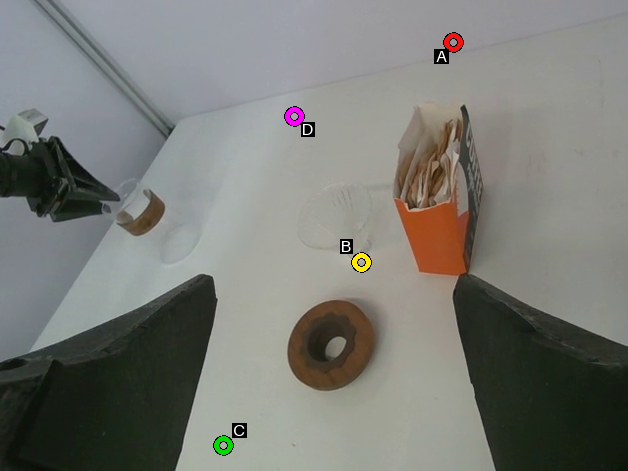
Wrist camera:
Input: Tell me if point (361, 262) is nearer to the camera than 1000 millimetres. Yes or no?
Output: Yes.
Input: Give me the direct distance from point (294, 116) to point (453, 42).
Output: 310 millimetres.
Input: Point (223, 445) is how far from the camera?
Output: 474 millimetres.
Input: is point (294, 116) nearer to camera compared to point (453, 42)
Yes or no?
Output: No.
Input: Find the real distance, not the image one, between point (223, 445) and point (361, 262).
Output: 263 millimetres.
